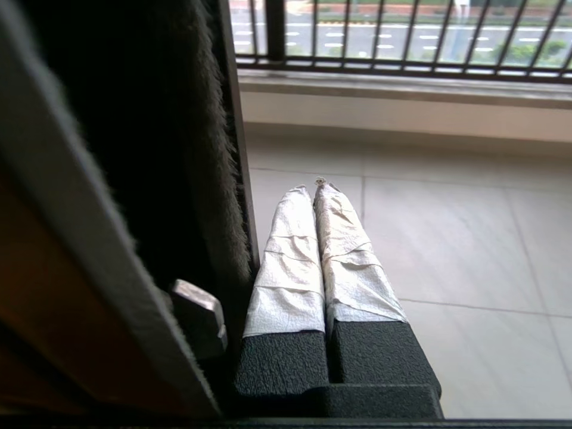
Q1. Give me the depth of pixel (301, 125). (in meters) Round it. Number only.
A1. 1.8

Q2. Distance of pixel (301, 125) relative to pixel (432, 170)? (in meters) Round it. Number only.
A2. 0.6

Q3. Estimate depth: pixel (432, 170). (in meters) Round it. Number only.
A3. 1.7

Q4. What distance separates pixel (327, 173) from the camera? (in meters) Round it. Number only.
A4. 1.6

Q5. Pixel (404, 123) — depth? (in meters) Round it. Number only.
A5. 1.7

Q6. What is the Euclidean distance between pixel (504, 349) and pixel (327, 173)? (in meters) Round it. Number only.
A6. 0.9

